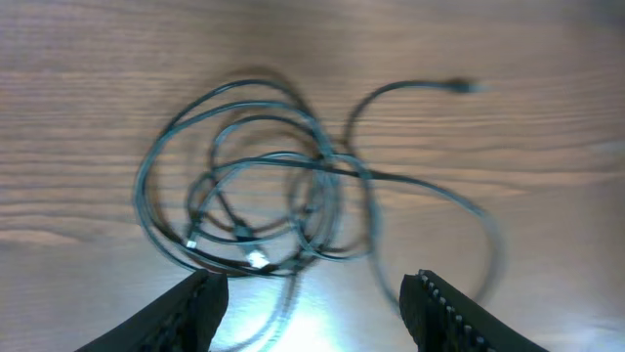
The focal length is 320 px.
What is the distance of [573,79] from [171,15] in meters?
0.44

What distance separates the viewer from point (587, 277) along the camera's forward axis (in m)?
0.38

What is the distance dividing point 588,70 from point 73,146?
0.55 metres

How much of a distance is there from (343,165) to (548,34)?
0.958 ft

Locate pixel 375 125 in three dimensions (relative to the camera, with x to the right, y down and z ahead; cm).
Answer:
(6.1, -5.1, 31.8)

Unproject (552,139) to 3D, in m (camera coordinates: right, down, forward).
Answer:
(0.276, -0.043, 0.365)

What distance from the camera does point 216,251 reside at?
0.29 metres

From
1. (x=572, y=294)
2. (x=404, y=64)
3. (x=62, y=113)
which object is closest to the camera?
(x=62, y=113)

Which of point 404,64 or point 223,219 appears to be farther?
point 404,64

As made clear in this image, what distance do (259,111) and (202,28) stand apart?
0.09 m

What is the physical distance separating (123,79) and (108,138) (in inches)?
2.03

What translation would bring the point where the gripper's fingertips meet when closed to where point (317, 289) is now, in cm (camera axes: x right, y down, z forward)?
(0.4, 7.6, 21.1)

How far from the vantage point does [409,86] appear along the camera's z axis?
326 millimetres

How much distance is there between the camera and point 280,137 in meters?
0.30

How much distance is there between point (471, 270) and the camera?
34.3cm

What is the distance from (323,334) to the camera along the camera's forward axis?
30.8 cm

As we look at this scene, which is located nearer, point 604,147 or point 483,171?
point 483,171

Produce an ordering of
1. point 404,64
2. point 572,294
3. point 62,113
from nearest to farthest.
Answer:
1. point 62,113
2. point 404,64
3. point 572,294

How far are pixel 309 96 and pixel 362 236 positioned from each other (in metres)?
0.15

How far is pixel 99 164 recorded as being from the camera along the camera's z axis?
26.5cm

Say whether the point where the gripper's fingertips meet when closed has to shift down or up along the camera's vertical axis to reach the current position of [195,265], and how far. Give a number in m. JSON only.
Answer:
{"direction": "down", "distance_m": 0.046}

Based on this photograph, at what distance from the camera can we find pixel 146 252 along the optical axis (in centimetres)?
27.3

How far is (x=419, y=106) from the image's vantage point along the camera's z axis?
32.8 centimetres

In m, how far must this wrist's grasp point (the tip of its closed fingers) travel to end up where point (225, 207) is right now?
0.21

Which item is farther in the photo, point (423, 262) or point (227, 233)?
point (423, 262)

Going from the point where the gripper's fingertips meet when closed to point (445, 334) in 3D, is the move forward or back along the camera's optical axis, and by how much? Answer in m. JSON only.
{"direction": "back", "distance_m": 0.017}

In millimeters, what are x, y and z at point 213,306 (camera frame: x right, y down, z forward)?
(-32, 41, 99)
